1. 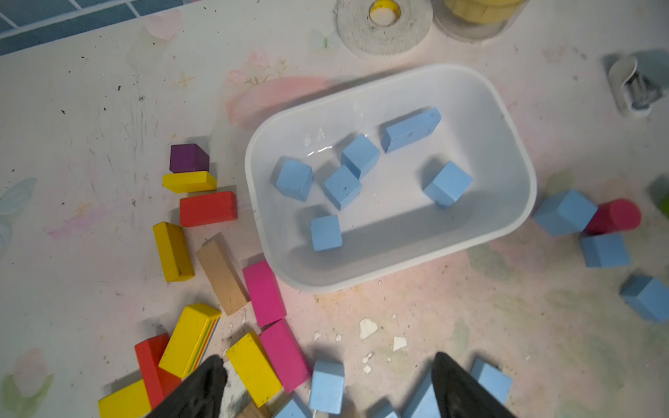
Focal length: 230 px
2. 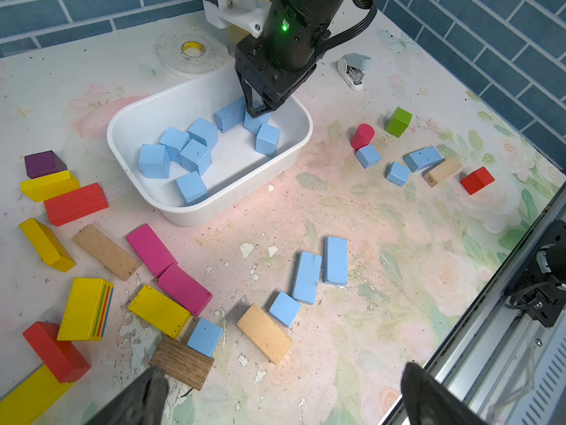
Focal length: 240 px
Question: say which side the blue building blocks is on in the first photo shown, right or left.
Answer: right

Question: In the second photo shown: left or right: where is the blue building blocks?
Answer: left

